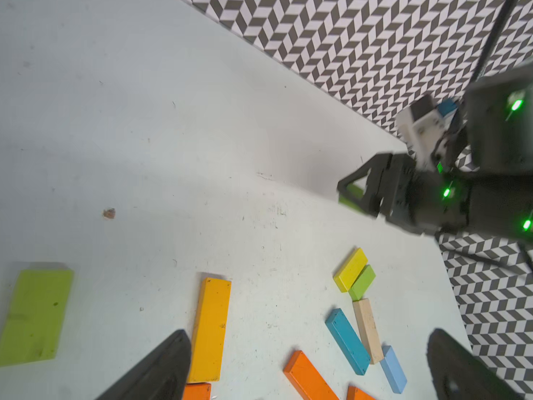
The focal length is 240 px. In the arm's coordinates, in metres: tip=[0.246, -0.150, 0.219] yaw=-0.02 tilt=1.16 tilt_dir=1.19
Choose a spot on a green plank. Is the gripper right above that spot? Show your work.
Green plank: pixel (28, 342)
Spot straight below the gripper: (161, 349)
Gap right in the picture ≈ -0.092 m
Gap up in the picture ≈ 0.003 m
Picture right, in the arm's axes = (cos(yaw), sin(yaw)) = (cos(-0.02), sin(-0.02)) = (1.000, -0.020)
Picture up, in the arm's axes = (-sin(yaw), cos(yaw)) = (0.020, 1.000)
Move = gap right * picture right + gap up * picture up = -0.092 * (1.000, -0.020) + 0.003 * (0.020, 1.000) = (-0.092, 0.005) m
New position = tip + move = (0.246, -0.150) + (-0.092, 0.005) = (0.154, -0.145) m
Distance to move = sqrt((-0.092)^2 + 0.005^2) = 0.092 m
Lined up (within 0.02 m)? 0.092 >= 0.02, so no
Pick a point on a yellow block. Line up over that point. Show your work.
Yellow block: pixel (213, 299)
Spot straight below the gripper: (161, 349)
Gap right in the picture ≈ 0.036 m
Gap up in the picture ≈ 0.043 m
Picture right, in the arm's axes = (cos(yaw), sin(yaw)) = (cos(-0.02), sin(-0.02)) = (1.000, -0.020)
Picture up, in the arm's axes = (-sin(yaw), cos(yaw)) = (0.020, 1.000)
Move = gap right * picture right + gap up * picture up = 0.036 * (1.000, -0.020) + 0.043 * (0.020, 1.000) = (0.037, 0.042) m
New position = tip + move = (0.246, -0.150) + (0.037, 0.042) = (0.283, -0.108) m
Distance to move = sqrt(0.037^2 + 0.042^2) = 0.056 m
Already lined up (within 0.02 m)? 0.056 >= 0.02, so no
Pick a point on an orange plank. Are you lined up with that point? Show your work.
Orange plank: pixel (305, 378)
Spot straight below the gripper: (161, 349)
Gap right in the picture ≈ 0.166 m
Gap up in the picture ≈ -0.026 m
Picture right, in the arm's axes = (cos(yaw), sin(yaw)) = (cos(-0.02), sin(-0.02)) = (1.000, -0.020)
Picture up, in the arm's axes = (-sin(yaw), cos(yaw)) = (0.020, 1.000)
Move = gap right * picture right + gap up * picture up = 0.166 * (1.000, -0.020) + (-0.026) * (0.020, 1.000) = (0.165, -0.029) m
New position = tip + move = (0.246, -0.150) + (0.165, -0.029) = (0.411, -0.179) m
Distance to move = sqrt(0.165^2 + (-0.029)^2) = 0.168 m
Lined up (within 0.02 m)? 0.168 >= 0.02, so no
